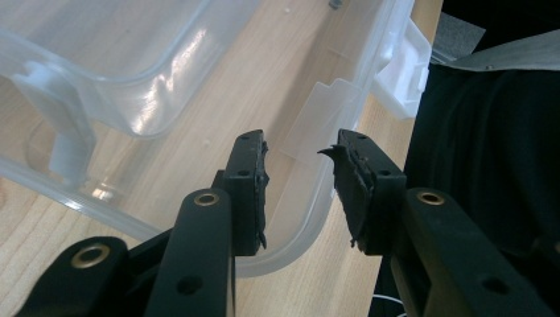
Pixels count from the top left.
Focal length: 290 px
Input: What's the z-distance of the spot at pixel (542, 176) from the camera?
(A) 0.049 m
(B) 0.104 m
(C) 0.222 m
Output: C
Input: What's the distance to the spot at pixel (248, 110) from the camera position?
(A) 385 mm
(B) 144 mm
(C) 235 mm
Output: C
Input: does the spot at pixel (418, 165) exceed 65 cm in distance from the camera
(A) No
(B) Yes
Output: A
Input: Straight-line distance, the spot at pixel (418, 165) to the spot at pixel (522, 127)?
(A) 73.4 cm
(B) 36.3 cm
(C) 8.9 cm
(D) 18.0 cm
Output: C
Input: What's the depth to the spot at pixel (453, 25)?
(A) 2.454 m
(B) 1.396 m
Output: B
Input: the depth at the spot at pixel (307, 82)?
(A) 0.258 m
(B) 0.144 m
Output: A
